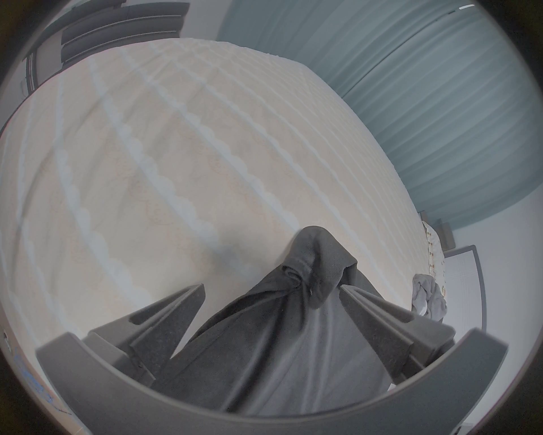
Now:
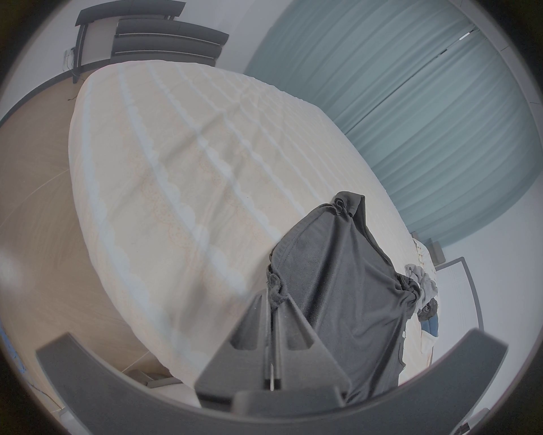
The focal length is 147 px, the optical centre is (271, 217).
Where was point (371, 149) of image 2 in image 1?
[374, 115]
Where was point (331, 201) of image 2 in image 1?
[277, 263]
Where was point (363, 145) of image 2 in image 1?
[364, 110]
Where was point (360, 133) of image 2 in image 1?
[360, 96]
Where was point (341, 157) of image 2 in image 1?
[330, 131]
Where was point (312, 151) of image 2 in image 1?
[257, 135]
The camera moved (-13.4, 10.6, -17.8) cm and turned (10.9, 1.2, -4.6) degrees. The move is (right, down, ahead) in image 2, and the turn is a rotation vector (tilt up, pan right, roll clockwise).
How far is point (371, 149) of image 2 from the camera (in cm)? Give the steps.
Match in image 1: (374, 115)
Lens distortion: too large to triangulate
Depth ≈ 117.3 cm
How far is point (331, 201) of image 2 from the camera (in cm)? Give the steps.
Match in image 1: (277, 263)
Lens distortion: small
Without the rotation = (277, 263) rotated by (-10.9, -1.2, 4.6) degrees = (269, 296)
Parallax in y = 296 − 201 = 95 px
Pixels from centre = 296 − 217 = 79 px
Depth = (focal length × move down − pixels from centre × move ahead) / parallax = (147 × 10.6 − 79 × (-17.8)) / 95 = (1558.2 − (-1406.2)) / 95 = 2964.4 / 95 = 31.2 cm
